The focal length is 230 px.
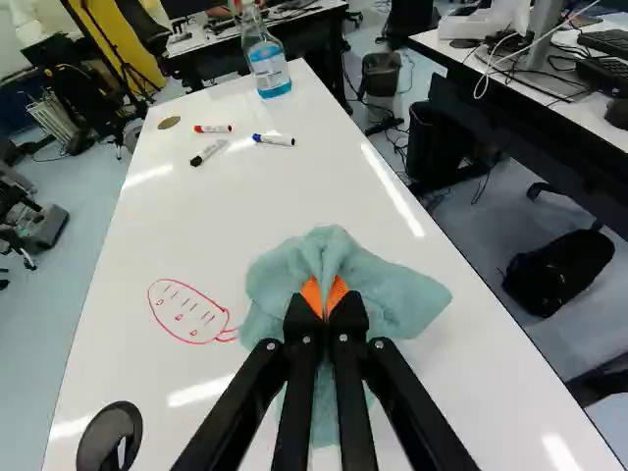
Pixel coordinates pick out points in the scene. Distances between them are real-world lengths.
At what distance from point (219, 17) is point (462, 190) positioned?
209.7cm

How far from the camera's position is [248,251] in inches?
15.48

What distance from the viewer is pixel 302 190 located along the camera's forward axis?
1.509 ft

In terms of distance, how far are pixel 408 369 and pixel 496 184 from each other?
1.67m

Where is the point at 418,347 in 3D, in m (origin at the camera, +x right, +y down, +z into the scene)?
(0.109, 0.119, 0.271)

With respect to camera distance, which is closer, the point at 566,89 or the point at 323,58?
the point at 566,89

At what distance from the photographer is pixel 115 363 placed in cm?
30.7

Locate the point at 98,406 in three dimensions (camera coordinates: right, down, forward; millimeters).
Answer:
(-276, 198, 275)

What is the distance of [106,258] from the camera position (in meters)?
0.43

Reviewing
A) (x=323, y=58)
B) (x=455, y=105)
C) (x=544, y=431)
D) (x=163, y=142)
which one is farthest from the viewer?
(x=323, y=58)

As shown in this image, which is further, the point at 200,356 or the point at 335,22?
the point at 335,22

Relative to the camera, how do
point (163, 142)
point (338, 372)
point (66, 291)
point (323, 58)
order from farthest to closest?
1. point (323, 58)
2. point (66, 291)
3. point (163, 142)
4. point (338, 372)

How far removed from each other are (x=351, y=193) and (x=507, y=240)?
1146 millimetres

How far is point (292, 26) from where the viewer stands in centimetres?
153.4

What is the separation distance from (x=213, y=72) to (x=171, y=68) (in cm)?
114.3

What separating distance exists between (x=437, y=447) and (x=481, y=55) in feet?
3.06

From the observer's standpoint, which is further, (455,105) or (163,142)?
(455,105)

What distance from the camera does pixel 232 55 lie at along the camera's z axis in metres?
1.49

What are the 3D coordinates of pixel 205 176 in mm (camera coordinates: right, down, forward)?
(-274, -158, 537)

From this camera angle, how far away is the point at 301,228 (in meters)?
0.40

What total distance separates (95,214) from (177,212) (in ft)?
6.88

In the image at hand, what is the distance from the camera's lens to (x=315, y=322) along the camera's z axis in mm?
135

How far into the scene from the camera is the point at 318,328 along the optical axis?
13.5cm
